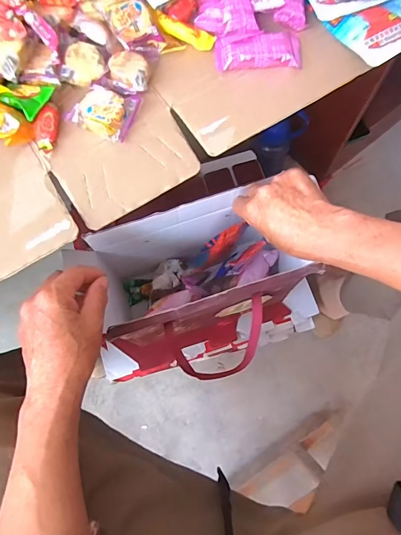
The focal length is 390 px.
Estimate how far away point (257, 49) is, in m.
0.41
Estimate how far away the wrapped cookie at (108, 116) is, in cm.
39.0
